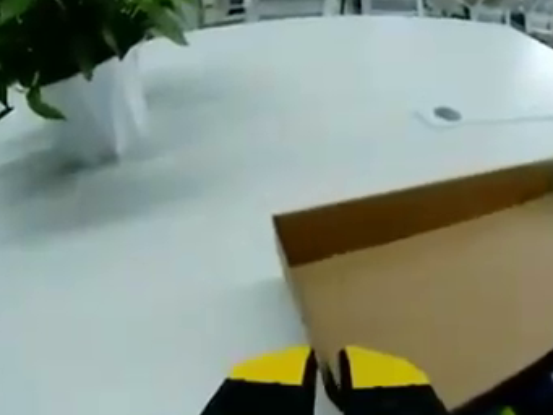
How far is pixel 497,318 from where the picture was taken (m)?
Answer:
approximately 0.151 m
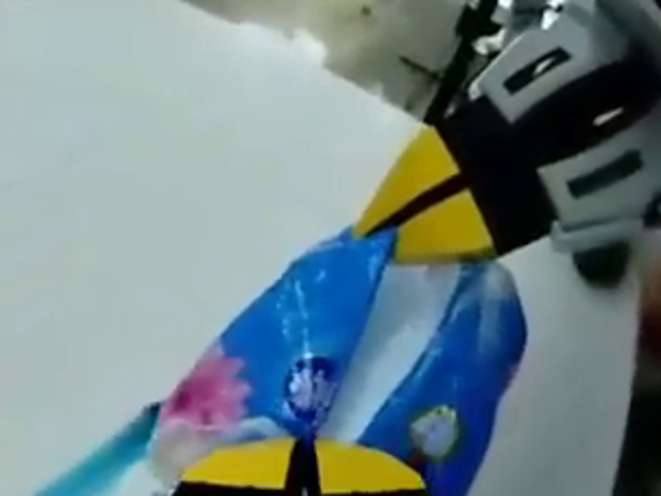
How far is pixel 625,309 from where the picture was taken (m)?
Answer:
approximately 0.453 m
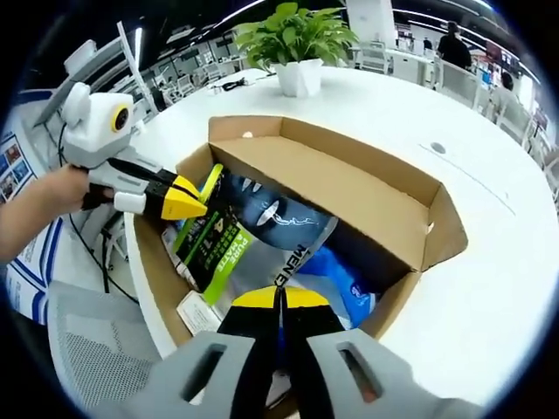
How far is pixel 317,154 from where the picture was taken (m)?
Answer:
approximately 0.276 m
